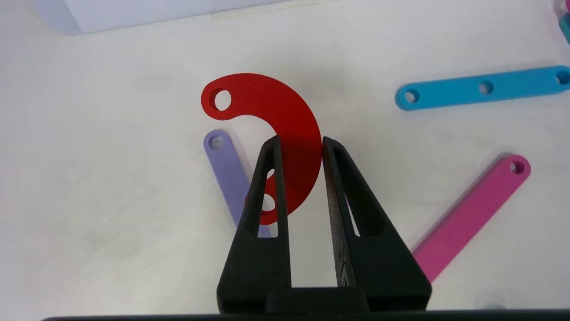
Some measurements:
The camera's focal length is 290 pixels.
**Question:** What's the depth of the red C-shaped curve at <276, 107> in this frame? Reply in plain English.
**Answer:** From the viewpoint of this photo, the red C-shaped curve at <276, 107> is 13.5 cm away.

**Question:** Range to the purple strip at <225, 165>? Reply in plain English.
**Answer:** As far as I can tell, the purple strip at <225, 165> is 19.3 cm from the camera.

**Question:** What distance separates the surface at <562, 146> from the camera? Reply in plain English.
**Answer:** In this image, the depth of the surface at <562, 146> is roughly 19.4 cm.

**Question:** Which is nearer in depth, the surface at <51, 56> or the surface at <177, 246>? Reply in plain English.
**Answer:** Measured from the camera, the closer of the surface at <51, 56> and the surface at <177, 246> is the surface at <177, 246>.

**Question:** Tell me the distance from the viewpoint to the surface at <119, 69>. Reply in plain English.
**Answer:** The surface at <119, 69> has a depth from the camera of 21.7 cm.

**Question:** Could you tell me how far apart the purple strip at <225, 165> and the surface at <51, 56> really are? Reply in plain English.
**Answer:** Taking depth into account, the purple strip at <225, 165> and the surface at <51, 56> are 16.8 cm apart.

